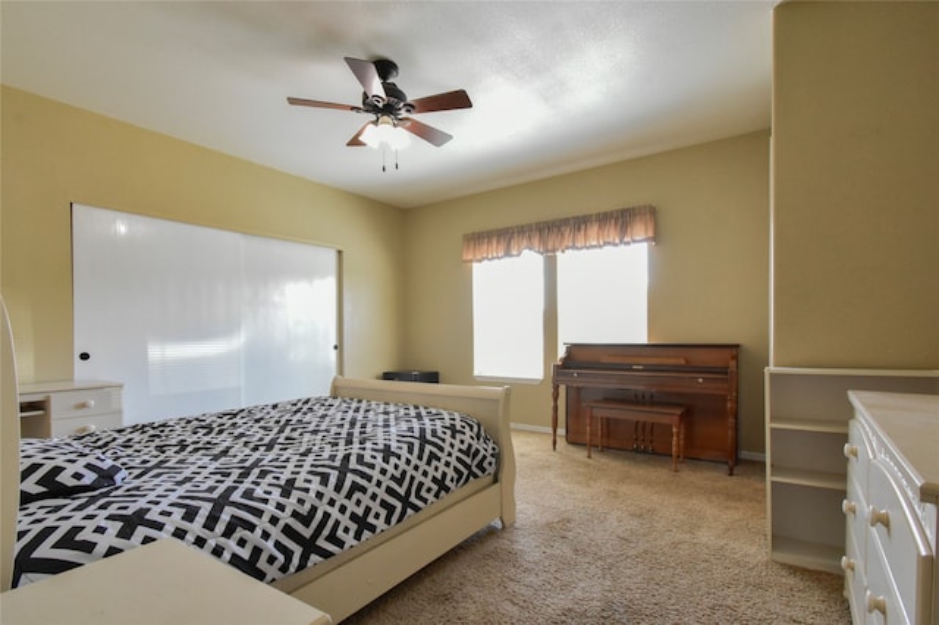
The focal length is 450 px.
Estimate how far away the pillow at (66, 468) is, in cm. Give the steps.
Opposite edges: (20, 472), (127, 472)
True span ~ 30.8 cm
Span in the image = 127 - 20 = 107 px
Depth = focal length * true span / span in the image = 450 * 30.8 / 107 = 129.5 cm
